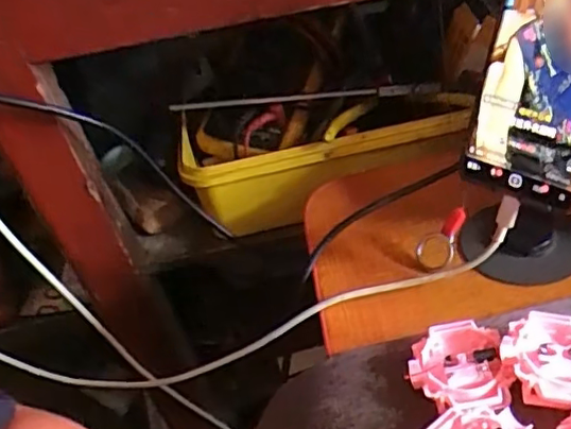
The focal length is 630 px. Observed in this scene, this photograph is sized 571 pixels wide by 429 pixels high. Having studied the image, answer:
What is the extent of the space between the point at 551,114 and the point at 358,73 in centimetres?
32.8

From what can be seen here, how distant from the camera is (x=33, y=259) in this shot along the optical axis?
0.529 m

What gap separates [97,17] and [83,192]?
0.128 m

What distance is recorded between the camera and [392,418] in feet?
0.997

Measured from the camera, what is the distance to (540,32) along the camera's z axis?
0.330m

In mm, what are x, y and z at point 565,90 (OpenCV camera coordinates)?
(148, -66, 321)

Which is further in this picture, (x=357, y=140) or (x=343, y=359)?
(x=357, y=140)

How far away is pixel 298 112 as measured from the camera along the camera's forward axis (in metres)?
0.557

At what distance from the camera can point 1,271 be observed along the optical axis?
0.689 metres

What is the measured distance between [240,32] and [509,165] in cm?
29.3

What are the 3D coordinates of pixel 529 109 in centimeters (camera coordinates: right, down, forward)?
(13.3, -5.7, 33.4)

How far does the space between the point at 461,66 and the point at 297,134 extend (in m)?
0.154

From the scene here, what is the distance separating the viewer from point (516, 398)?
0.289 m

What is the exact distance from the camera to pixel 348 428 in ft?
1.021

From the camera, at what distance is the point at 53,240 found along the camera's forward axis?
51.0 centimetres

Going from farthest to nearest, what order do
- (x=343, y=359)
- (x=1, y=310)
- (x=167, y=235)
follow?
(x=1, y=310)
(x=167, y=235)
(x=343, y=359)

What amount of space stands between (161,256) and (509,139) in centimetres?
32.9

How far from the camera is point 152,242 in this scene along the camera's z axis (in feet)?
1.878

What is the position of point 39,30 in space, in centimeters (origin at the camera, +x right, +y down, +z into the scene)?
(-14.5, -11.0, 41.0)

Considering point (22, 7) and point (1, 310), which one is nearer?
point (22, 7)

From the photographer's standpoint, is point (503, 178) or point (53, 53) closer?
point (503, 178)

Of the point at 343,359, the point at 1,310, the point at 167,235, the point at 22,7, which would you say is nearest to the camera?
the point at 343,359

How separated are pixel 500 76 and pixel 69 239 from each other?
13.26 inches
